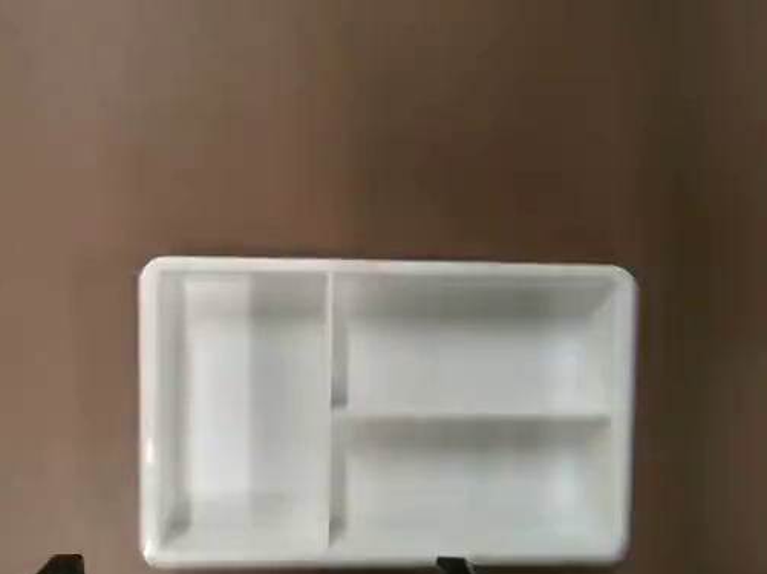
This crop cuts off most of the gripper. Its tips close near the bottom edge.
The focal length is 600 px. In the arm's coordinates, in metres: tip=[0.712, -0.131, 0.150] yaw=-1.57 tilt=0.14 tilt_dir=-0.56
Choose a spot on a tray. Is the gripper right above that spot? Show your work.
Tray: pixel (345, 410)
Where the gripper would land: (262, 467)
Offset right in the picture ≈ 0.043 m
Offset up in the picture ≈ 0.029 m
Picture right, in the arm's axes = (cos(yaw), sin(yaw)) = (cos(-1.57), sin(-1.57)) = (0.001, -1.000)
Picture up, in the arm's axes = (-sin(yaw), cos(yaw)) = (1.000, 0.001)
Move = offset right × picture right + offset up × picture up = 0.043 × (0.001, -1.000) + 0.029 × (1.000, 0.001) = (0.029, -0.043) m
New position = tip + move = (0.712, -0.131) + (0.029, -0.043) = (0.741, -0.174) m
Distance to move = √(0.029² + (-0.043)²) = 0.052 m
Lined up (within 0.02 m)? 0.052 ≥ 0.02, so no
